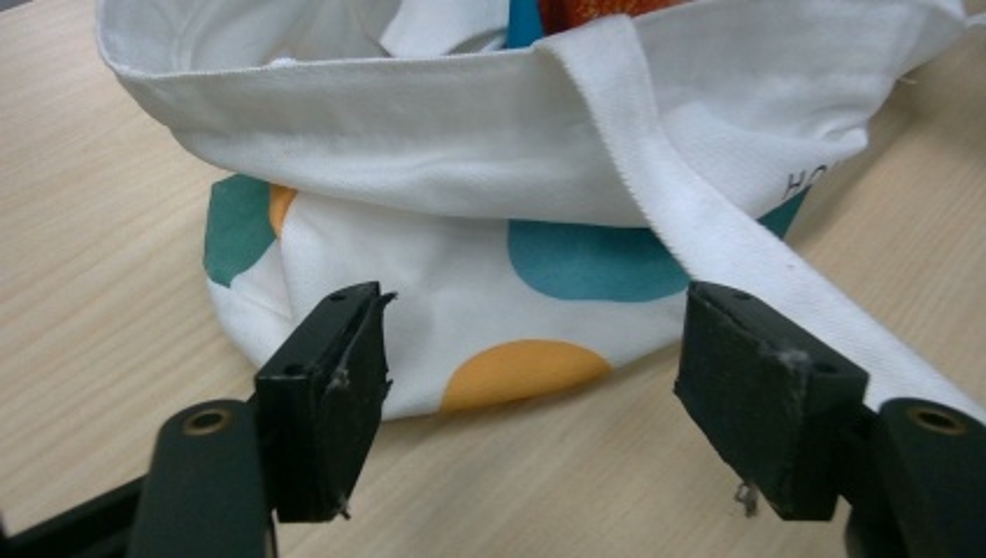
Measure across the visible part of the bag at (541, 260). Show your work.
Physical size ≈ 9.5 cm
Edges: (541, 40), (541, 391)
Size in pixels = 391 − 40 = 351 px
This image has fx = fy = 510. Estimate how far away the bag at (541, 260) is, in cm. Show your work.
Depth = focal length × physical size / size in pixels = 510 × 9.5 / 351 = 13.8 cm
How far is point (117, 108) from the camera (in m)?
0.25
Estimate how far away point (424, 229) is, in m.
0.17
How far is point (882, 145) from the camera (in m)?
0.21
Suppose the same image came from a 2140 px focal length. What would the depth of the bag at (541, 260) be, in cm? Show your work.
Depth = focal length × physical size / size in pixels = 2140 × 9.5 / 351 = 57.9 cm
